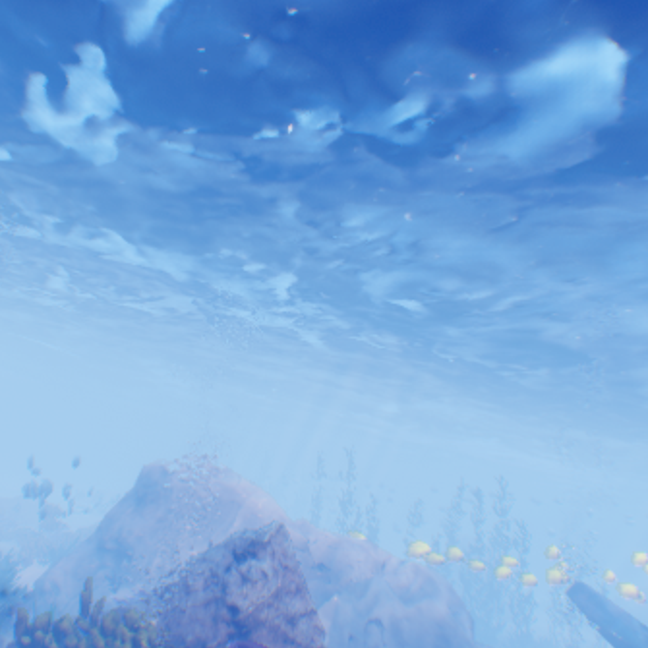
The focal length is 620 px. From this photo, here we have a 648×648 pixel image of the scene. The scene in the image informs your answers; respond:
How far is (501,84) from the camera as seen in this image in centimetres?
1076

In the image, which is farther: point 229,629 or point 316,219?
point 316,219

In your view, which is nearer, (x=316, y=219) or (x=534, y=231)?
(x=534, y=231)

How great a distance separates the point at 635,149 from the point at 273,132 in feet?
23.8

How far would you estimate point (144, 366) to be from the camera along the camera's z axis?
56.1m

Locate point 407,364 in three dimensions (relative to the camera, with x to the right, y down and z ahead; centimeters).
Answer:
(430, 206, 3348)

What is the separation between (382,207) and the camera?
53.1 ft

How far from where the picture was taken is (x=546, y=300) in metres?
20.4

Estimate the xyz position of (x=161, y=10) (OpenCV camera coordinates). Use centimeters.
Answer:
(-286, -549, 1039)

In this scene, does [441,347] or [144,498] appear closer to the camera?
[144,498]

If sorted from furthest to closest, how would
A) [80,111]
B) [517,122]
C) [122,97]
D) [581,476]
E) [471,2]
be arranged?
1. [581,476]
2. [80,111]
3. [122,97]
4. [517,122]
5. [471,2]

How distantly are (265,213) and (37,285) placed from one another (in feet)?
67.1

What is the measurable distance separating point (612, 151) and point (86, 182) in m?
14.2

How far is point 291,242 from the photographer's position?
19754mm

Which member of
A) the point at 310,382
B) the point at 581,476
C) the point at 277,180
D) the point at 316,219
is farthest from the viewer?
the point at 581,476

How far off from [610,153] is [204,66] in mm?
8042

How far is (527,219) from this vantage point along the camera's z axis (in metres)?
15.4

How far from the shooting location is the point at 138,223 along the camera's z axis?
815 inches

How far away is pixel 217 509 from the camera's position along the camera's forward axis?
63.1ft

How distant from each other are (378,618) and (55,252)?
19462mm

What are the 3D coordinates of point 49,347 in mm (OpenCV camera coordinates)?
(-25944, 2047, 56704)

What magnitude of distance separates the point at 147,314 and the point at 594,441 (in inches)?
1264

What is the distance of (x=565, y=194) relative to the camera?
1391cm
